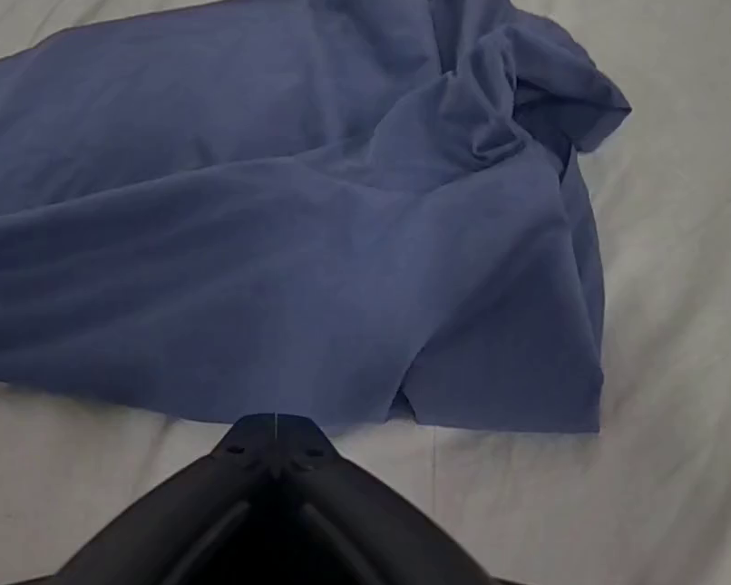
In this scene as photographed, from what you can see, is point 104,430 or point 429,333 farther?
point 104,430

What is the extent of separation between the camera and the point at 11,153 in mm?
317

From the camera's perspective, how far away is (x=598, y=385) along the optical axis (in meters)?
0.193

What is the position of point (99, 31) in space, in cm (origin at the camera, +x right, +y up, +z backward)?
(-25.0, 24.4, -39.7)

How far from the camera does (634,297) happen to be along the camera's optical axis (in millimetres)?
216

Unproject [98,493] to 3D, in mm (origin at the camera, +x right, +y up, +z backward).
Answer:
(-117, -98, -207)

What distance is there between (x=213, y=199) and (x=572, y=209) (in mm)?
168

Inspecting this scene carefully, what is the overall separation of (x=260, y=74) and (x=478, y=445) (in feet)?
0.870

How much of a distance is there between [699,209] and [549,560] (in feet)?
0.581

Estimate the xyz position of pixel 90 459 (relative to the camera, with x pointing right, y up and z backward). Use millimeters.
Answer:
(-126, -85, -215)

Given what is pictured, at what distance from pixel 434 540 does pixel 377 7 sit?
339 mm

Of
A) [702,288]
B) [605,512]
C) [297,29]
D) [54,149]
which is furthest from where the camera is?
[297,29]

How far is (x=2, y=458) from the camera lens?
216mm

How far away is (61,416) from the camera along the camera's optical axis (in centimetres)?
22.7

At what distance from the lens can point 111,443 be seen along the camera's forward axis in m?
0.219

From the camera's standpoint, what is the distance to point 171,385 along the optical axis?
21.7 cm

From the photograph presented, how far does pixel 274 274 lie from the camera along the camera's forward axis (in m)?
0.217

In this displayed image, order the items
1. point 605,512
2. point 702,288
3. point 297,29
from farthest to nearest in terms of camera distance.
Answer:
1. point 297,29
2. point 702,288
3. point 605,512

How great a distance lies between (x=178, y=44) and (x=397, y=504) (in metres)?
0.392

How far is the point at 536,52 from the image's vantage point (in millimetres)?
226

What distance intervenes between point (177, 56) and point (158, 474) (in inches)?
11.91

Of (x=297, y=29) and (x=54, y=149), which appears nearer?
(x=54, y=149)

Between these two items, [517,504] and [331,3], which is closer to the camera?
[517,504]
